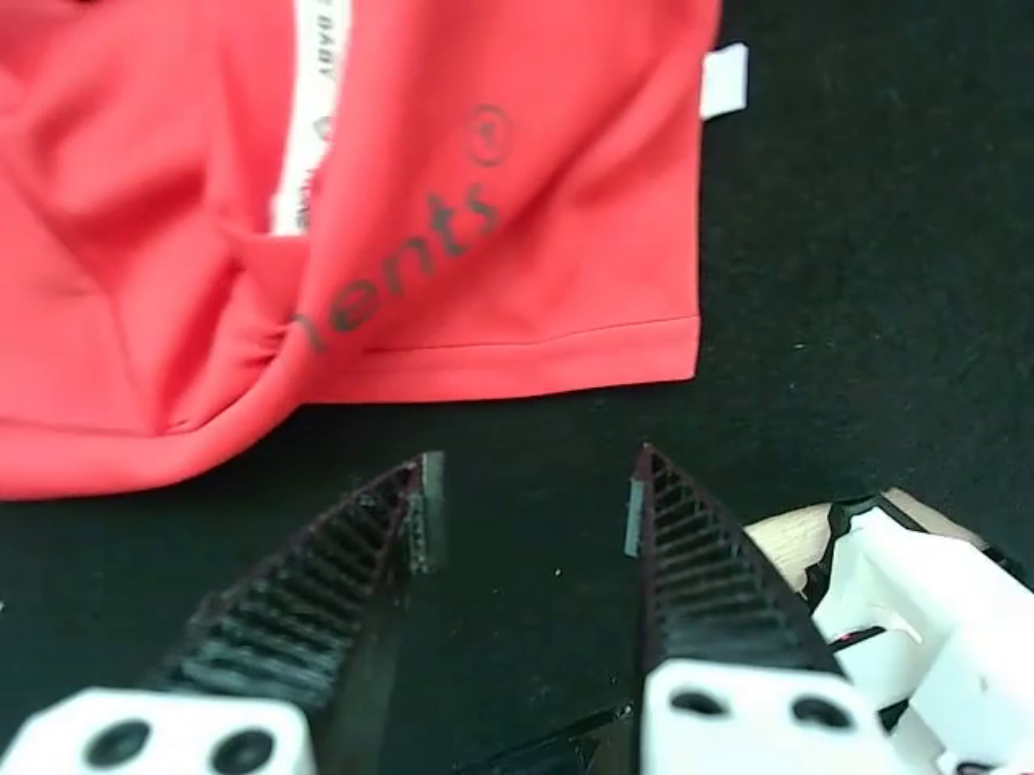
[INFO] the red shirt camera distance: 7 inches.
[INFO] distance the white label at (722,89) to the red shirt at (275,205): 4 inches.
